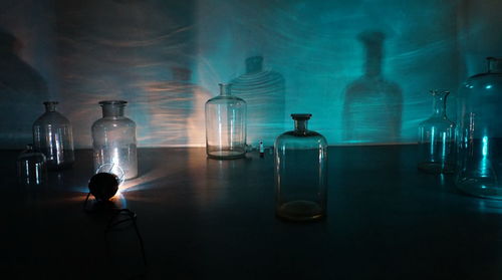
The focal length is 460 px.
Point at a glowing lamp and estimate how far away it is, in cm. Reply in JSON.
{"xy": [105, 182], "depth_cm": 166.8}
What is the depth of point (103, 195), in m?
1.651
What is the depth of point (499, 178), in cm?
184.7
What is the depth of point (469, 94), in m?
1.820
